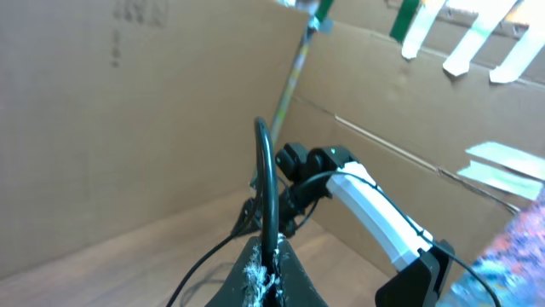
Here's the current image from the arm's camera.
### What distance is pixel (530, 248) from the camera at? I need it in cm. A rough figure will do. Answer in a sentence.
The range from the camera to pixel (530, 248) is 77 cm.

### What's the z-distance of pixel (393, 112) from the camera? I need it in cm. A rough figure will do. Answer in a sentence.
The depth of pixel (393, 112) is 90 cm.

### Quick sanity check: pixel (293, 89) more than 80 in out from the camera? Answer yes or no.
No

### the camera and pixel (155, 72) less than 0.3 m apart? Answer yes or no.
No

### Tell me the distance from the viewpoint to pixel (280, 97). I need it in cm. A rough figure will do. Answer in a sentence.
In this image, the depth of pixel (280, 97) is roughly 110 cm.

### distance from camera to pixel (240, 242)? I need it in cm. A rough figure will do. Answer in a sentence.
From the lens, pixel (240, 242) is about 95 cm away.

